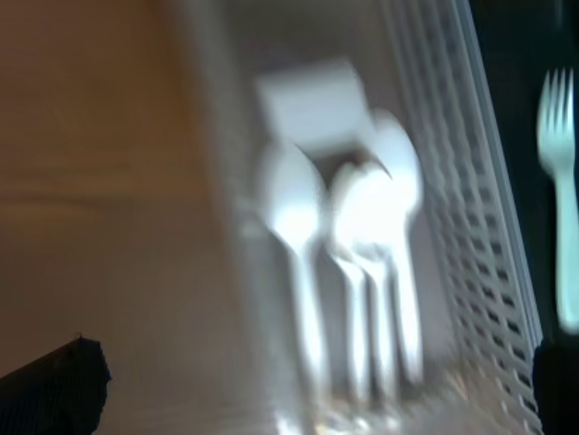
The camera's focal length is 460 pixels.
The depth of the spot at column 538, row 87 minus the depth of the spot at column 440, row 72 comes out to 5.2 centimeters.
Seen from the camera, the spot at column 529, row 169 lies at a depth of 29.8 centimeters.
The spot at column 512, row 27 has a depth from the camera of 29.5 centimeters.
